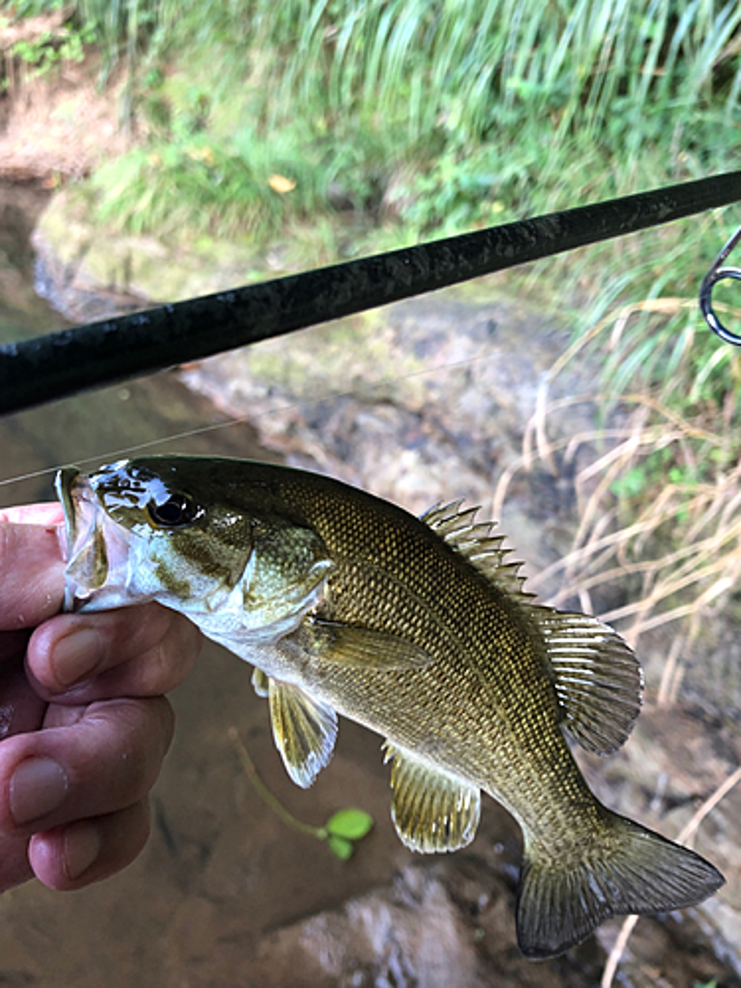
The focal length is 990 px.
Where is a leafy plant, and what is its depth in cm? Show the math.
Pixel: (334, 824)
Endpoints: (230, 738), (356, 842)
Size in pixels = sqrt((356 - 230)^2 + (842 - 738)^2) = 163 px
Physical size: about 7.0 cm
Depth = focal length * physical size / size in pixels = 990 * 7.0 / 163 = 42.5 cm
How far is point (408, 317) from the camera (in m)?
0.60
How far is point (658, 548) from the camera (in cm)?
44.9
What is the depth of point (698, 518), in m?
0.44
